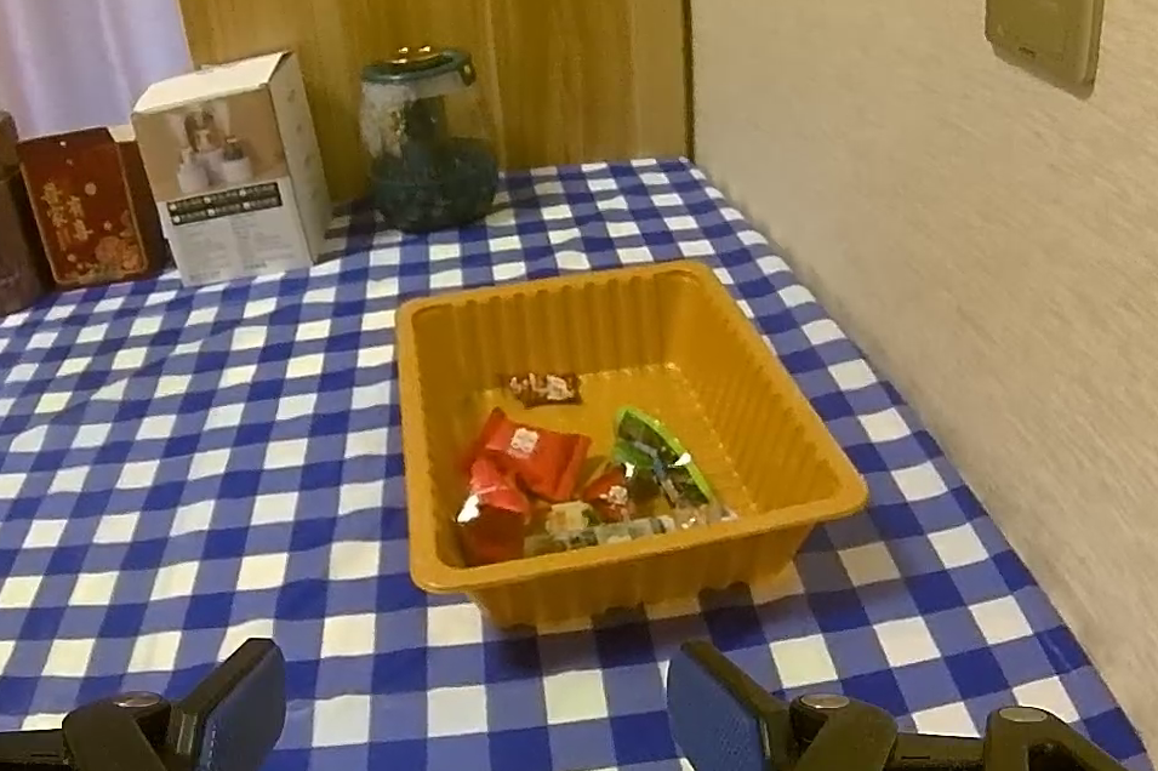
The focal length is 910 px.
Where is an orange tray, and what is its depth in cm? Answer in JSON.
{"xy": [723, 560], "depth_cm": 42.1}
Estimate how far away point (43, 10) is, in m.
1.492
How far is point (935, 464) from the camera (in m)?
0.499
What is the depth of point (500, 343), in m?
0.611
